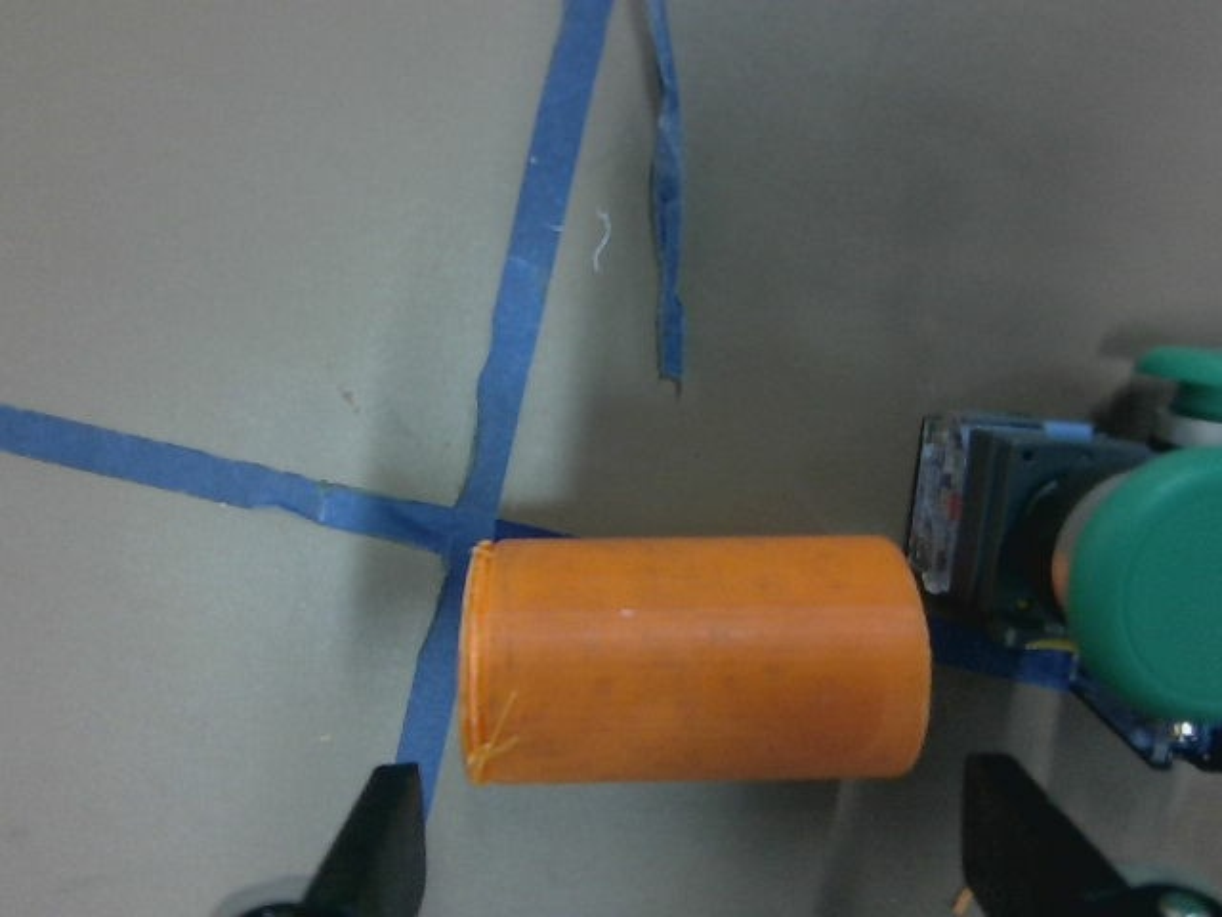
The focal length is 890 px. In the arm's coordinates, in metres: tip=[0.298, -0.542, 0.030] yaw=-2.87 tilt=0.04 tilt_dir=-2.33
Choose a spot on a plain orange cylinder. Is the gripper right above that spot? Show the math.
Plain orange cylinder: pixel (697, 661)
Spot straight below the gripper: (684, 779)
Offset right in the image ≈ 0.003 m
Offset up in the image ≈ 0.024 m
Image right, in the arm's axes = (cos(yaw), sin(yaw)) = (cos(-2.87), sin(-2.87)) = (-0.963, -0.268)
Image up, in the arm's axes = (-sin(yaw), cos(yaw)) = (0.268, -0.963)
Move = offset right * image right + offset up * image up = 0.003 * (-0.963, -0.268) + 0.024 * (0.268, -0.963) = (0.004, -0.024) m
Goal = tip + move = (0.298, -0.542) + (0.004, -0.024) = (0.302, -0.566) m
Distance to move = sqrt(0.004^2 + (-0.024)^2) = 0.024 m
Lined up (within 0.02 m)? 0.024 >= 0.02, so no
